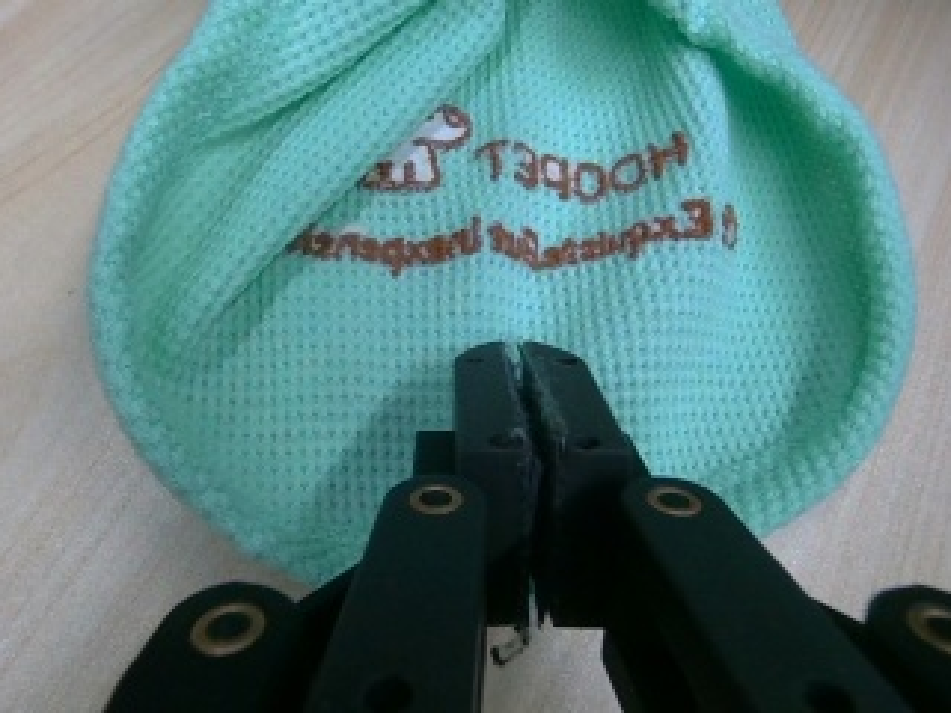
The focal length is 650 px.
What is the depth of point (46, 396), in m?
0.106
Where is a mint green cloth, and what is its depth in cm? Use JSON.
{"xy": [423, 179], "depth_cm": 10.4}
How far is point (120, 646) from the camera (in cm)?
9.6
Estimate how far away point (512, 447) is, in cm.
7.6
